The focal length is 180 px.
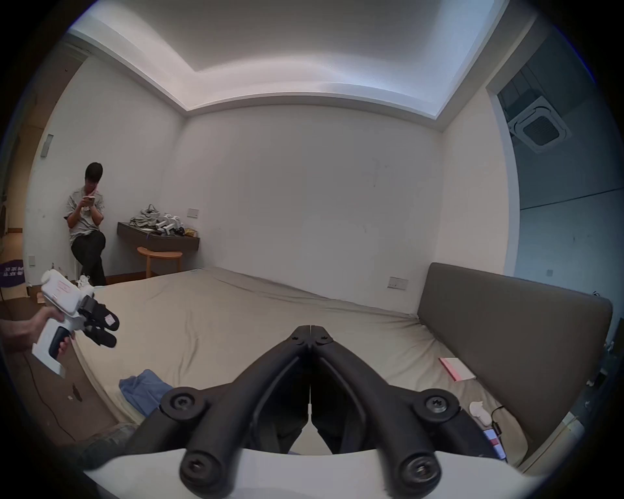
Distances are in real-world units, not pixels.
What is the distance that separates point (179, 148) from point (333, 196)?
85.37 inches

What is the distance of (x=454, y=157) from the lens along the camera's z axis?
114.7 cm

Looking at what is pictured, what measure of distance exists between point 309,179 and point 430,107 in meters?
1.493

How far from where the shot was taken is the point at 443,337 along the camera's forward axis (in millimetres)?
893

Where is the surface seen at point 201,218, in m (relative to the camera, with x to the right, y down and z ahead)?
(-1.187, -0.339, 1.729)

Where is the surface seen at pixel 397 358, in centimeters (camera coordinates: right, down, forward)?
(41.0, 52.3, 72.3)

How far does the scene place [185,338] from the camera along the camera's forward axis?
0.552 m

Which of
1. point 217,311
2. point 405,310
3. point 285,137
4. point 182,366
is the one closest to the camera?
point 182,366

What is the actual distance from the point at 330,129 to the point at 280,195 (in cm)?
81.1

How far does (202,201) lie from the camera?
1723 mm

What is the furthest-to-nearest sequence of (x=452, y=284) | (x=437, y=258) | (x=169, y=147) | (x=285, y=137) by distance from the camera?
(x=169, y=147), (x=285, y=137), (x=437, y=258), (x=452, y=284)

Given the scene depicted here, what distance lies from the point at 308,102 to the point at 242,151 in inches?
33.60

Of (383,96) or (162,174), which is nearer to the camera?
(383,96)

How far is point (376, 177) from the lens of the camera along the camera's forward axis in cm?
146.8

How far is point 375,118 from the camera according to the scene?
4.746 feet

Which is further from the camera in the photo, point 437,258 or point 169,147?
point 169,147

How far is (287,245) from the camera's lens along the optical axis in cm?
159.2

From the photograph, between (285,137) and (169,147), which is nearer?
(285,137)

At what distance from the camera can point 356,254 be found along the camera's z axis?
1508mm

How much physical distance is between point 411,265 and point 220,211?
1868mm

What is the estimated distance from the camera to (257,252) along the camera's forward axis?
5.364 ft

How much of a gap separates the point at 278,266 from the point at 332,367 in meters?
1.574

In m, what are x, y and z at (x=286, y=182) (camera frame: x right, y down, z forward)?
(-0.233, -0.611, 1.583)
